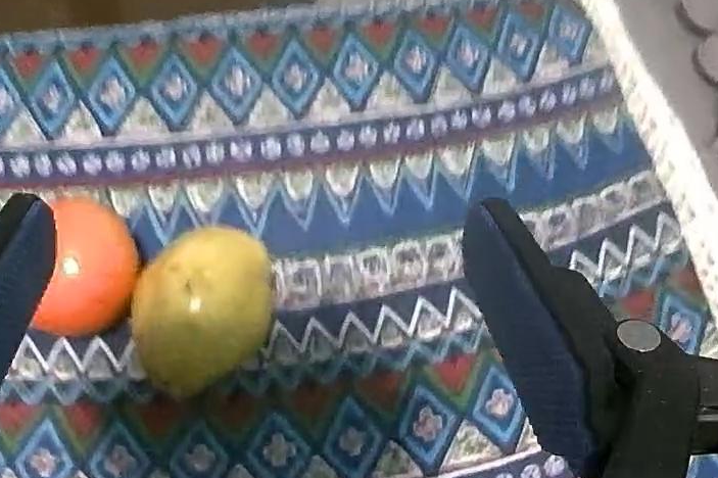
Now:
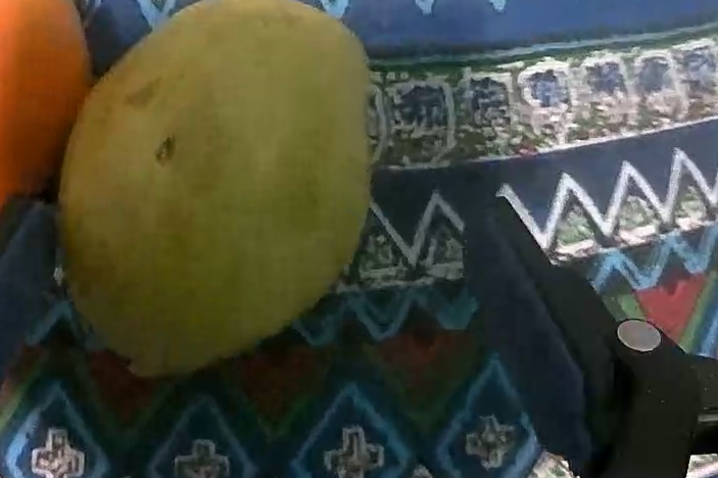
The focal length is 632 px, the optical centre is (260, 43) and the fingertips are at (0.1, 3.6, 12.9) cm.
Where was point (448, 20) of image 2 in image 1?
[318, 233]
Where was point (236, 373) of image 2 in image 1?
[213, 408]
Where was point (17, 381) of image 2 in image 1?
[93, 422]
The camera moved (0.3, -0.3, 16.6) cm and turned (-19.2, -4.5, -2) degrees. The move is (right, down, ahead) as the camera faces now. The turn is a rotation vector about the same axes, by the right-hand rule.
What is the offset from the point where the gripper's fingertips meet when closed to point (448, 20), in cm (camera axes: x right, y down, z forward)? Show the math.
In image 1: (318, 233)
Lens distortion: small
Without the rotation = (318, 233) rotated by (19.2, 4.5, 2) degrees = (363, 19)
Shift in x = 363 - 448 = -85 px
Pixels from centre = 363 - 260 = 103 px
Depth = (focal length * move right - pixels from centre * move ahead) / shift = (632 * 0.3 - 103 * 16.6) / (-85) = (189.6 - 1709.8) / (-85) = -1520.2 / (-85) = 17.9 cm
Right of the camera ~ 5.5 cm
Down from the camera ~ -0.6 cm
From the fingertips = (right, down, depth) - fingertips = (5.5, -0.6, 17.9) - (0.1, 3.6, 12.9) = (5.4, -4.2, 5.0) cm
Would the fingertips close on that exact spot? no
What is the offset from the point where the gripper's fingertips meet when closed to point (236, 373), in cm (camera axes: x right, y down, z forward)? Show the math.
In image 1: (213, 408)
Lens distortion: too large to triangulate
Estimated depth ~ 13.8 cm
Right of the camera ~ -0.6 cm
Down from the camera ~ 8.0 cm
From the fingertips = (right, down, depth) - fingertips = (-0.6, 8.0, 13.8) - (0.1, 3.6, 12.9) = (-0.7, 4.4, 0.9) cm
Would the fingertips close on that exact spot? no
